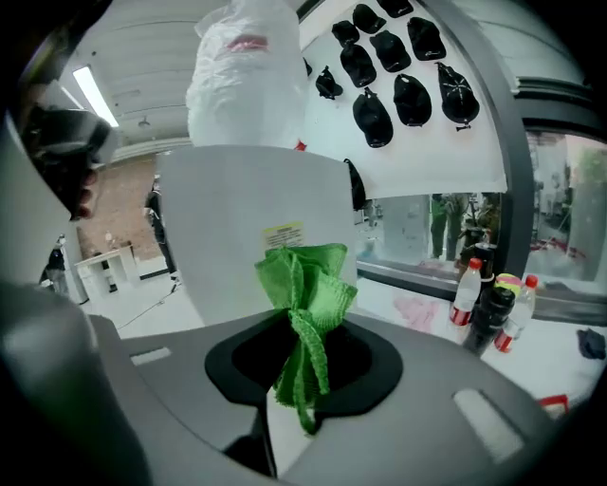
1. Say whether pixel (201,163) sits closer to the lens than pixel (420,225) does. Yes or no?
Yes
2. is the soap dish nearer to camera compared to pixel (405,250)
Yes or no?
Not found
